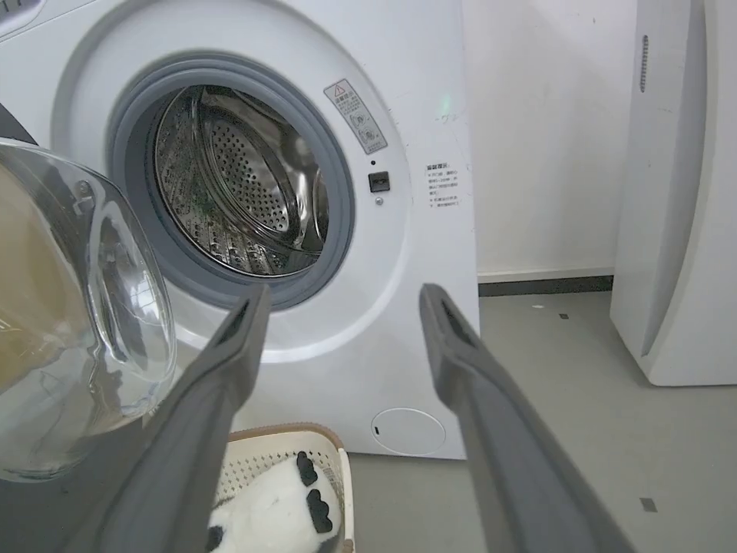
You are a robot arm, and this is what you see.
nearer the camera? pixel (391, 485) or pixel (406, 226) pixel (406, 226)
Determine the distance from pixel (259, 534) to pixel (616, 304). roughly 30.4 inches
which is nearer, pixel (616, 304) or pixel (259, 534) pixel (259, 534)
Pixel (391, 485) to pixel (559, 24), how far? roughly 35.0 inches
